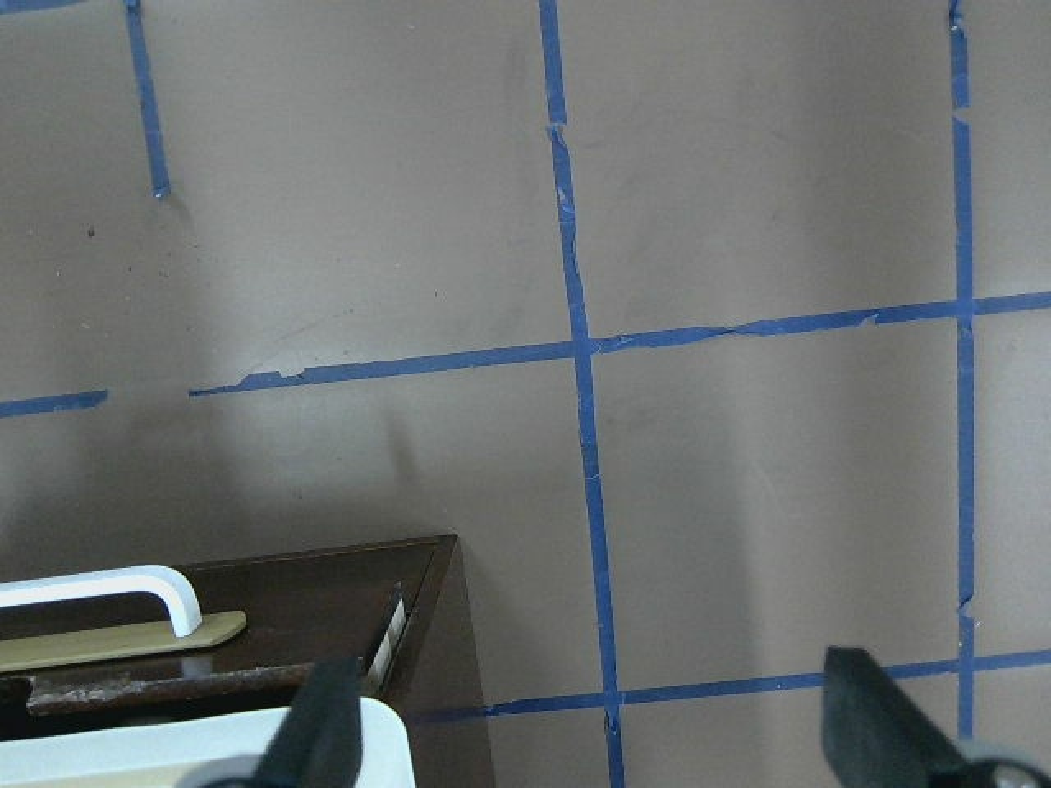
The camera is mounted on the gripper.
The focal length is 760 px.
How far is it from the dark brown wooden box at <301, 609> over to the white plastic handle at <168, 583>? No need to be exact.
7 cm

